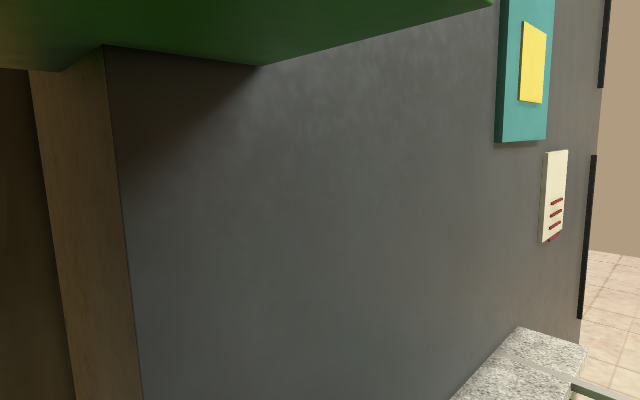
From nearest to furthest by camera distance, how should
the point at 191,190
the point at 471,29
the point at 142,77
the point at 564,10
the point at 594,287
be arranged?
1. the point at 142,77
2. the point at 191,190
3. the point at 471,29
4. the point at 564,10
5. the point at 594,287

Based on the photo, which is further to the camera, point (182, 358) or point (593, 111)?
point (593, 111)

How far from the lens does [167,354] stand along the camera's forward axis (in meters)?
0.44

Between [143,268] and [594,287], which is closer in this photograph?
[143,268]

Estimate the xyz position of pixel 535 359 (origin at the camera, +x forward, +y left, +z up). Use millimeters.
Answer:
(1192, -689, -510)

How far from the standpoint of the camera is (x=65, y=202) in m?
0.58

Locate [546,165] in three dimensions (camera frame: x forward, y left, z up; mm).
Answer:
(1409, -856, 130)

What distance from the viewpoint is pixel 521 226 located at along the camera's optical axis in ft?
4.32

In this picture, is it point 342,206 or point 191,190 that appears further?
point 342,206

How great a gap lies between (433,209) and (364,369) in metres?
0.38

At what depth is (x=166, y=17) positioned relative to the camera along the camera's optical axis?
29.0cm

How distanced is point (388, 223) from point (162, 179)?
0.45 metres

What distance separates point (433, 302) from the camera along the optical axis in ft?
2.95

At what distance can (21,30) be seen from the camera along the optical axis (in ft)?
1.02

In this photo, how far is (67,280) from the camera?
654 mm

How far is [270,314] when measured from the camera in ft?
1.78

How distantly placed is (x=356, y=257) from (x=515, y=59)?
0.80 metres

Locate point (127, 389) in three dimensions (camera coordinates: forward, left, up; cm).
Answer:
(46.4, 23.9, -23.6)

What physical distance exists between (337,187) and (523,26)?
0.85m

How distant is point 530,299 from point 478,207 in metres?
0.71

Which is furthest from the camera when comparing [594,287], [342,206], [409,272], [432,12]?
[594,287]

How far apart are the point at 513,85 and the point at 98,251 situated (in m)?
1.10

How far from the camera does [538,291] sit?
1.56 meters
